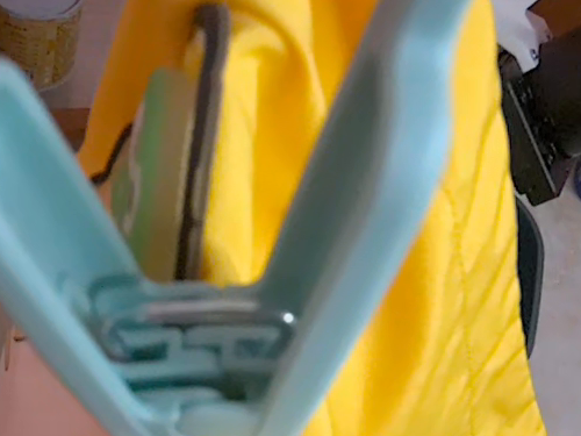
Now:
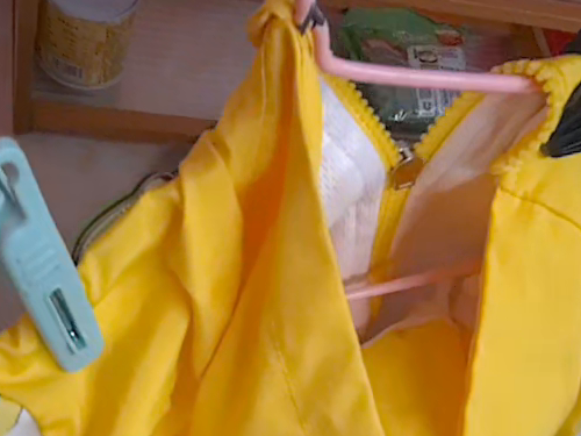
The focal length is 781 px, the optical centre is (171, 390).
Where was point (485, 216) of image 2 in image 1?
moved
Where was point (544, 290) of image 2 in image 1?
moved
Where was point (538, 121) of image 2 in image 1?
moved
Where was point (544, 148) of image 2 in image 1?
moved
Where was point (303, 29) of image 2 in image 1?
moved
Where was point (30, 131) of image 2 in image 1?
out of view
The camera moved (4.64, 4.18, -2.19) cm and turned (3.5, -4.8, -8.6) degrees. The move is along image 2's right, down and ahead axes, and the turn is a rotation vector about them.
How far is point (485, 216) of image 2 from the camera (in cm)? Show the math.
Match in image 1: it moved, so can't triangulate
Depth by eye ≈ 21.1 cm
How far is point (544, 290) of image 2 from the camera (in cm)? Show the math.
Match in image 1: it moved, so can't triangulate
Depth by eye ≈ 21.5 cm
